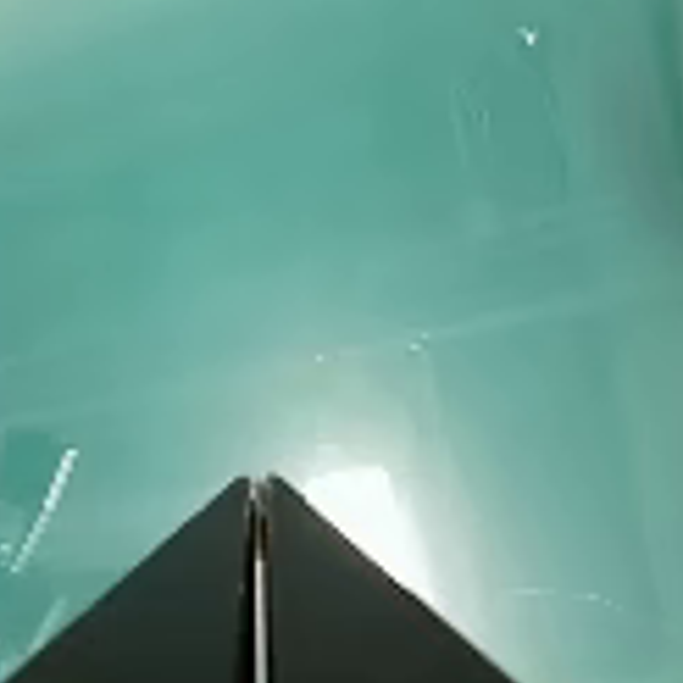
- the point at (235,269) depth value: 43 cm
- camera range to the point at (197,413): 43 cm
- sensor-to-point at (147,485) distance: 43 cm
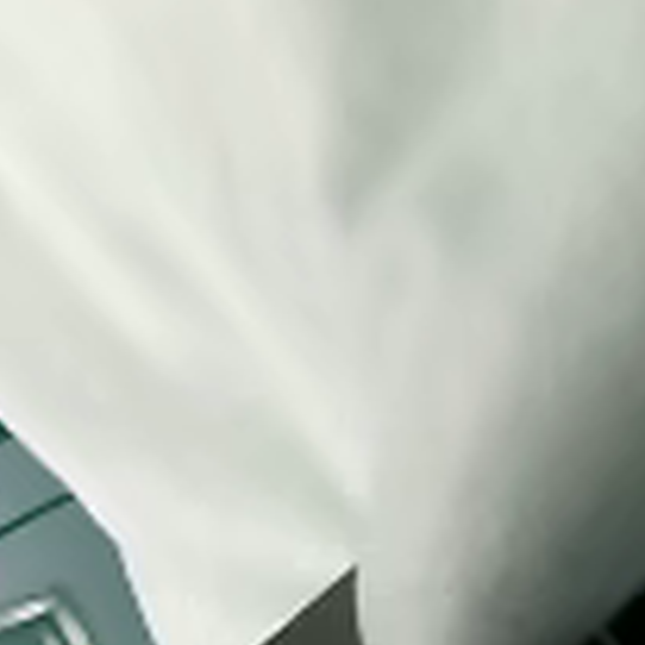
- the point at (53,547) depth value: 35 cm
- camera range to the point at (21,635): 39 cm
- sensor-to-point at (21,572) distance: 38 cm
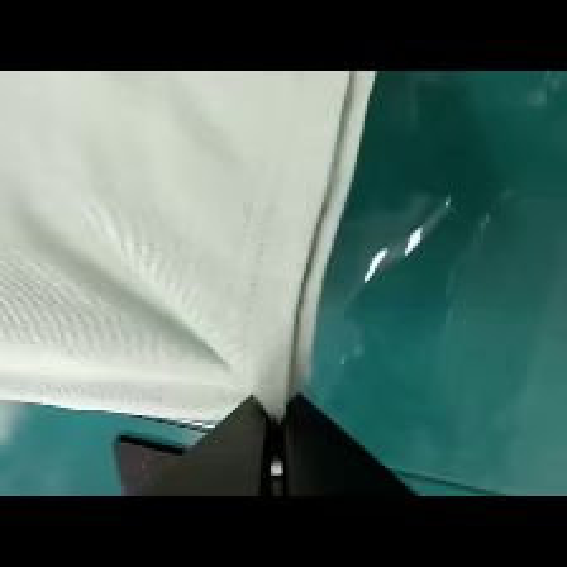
- the point at (479,158) depth value: 21 cm
- camera range to the point at (403,208): 23 cm
- sensor-to-point at (451,178) distance: 21 cm
